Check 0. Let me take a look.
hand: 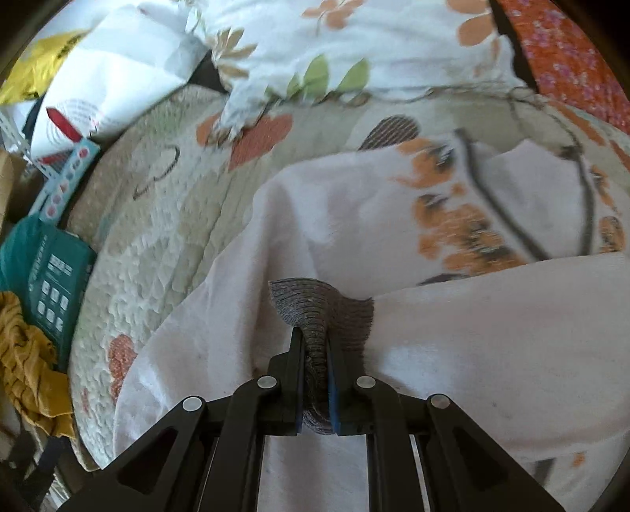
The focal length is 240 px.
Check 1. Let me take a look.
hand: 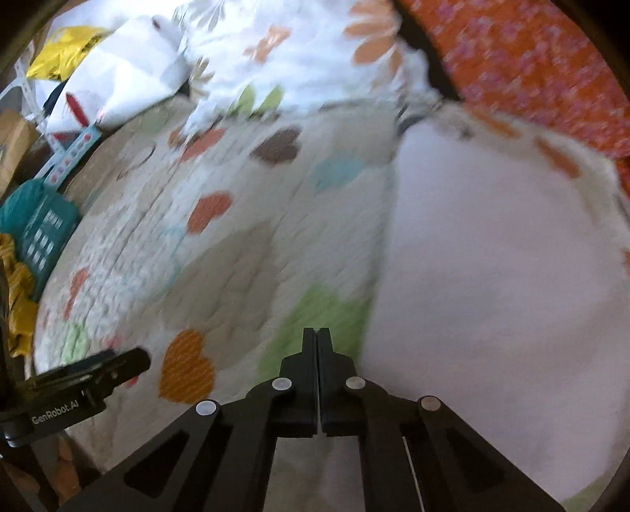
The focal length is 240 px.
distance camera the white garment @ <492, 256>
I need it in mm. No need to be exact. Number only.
135
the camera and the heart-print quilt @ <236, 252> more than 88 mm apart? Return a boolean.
true
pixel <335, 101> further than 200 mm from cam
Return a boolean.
true
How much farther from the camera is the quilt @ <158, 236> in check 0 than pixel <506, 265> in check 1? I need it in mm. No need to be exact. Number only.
110
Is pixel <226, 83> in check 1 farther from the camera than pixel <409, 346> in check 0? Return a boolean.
true
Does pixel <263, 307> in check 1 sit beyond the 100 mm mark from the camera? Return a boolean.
true
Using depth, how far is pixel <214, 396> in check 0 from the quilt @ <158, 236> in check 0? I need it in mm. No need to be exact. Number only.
192
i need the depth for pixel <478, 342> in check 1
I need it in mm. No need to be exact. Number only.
113
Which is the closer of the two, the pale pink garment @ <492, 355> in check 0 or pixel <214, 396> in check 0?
pale pink garment @ <492, 355> in check 0
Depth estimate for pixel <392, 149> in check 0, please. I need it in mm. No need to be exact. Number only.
174
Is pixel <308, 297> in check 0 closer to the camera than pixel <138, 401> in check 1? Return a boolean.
true
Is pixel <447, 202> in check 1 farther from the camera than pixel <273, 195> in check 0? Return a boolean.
false
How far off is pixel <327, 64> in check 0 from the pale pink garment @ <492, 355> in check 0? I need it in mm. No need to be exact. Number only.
306
